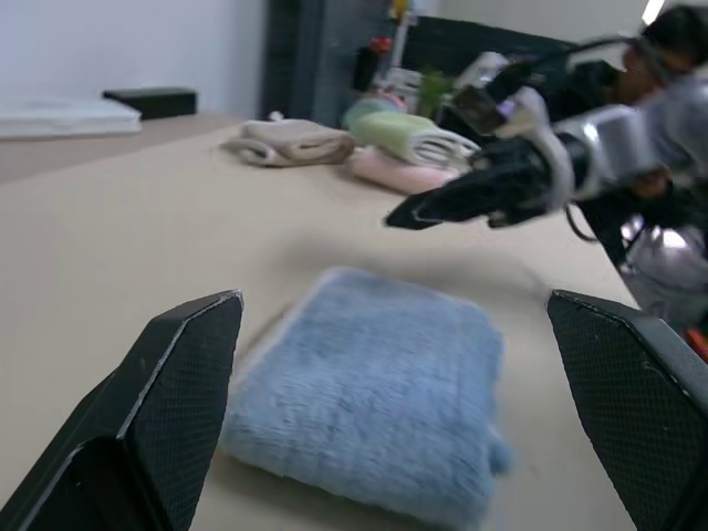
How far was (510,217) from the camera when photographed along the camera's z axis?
0.321 m

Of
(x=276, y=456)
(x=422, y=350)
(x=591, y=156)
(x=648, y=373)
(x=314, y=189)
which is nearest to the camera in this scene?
(x=648, y=373)

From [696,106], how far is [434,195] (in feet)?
0.641

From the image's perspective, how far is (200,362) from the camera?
0.078 m

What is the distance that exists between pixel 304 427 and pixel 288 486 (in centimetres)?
2.5

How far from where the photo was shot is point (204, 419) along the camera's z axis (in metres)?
0.078

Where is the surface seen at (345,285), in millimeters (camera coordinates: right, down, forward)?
(-5, 12, 281)

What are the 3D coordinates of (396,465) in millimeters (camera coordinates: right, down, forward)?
(17, 76, 167)

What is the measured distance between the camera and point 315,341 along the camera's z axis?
22.4 centimetres

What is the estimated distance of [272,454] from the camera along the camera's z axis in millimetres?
169

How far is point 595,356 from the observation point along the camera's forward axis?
81 mm

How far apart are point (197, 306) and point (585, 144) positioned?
0.318 metres

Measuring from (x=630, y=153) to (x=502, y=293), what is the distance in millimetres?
142

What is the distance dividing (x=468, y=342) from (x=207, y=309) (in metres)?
0.182

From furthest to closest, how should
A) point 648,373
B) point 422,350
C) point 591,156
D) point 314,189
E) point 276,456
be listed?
point 314,189
point 591,156
point 422,350
point 276,456
point 648,373

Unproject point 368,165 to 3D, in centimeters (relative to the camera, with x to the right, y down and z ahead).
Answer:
(2.0, -13.4, 57.3)

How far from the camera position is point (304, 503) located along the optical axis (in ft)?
0.561

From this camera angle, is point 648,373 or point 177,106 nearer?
point 648,373

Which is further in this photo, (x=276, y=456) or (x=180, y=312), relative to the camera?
(x=276, y=456)

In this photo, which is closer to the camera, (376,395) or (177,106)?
(376,395)

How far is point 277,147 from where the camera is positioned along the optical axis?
0.575 meters

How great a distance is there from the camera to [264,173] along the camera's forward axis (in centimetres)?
55.1

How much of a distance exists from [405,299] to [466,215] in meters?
0.078
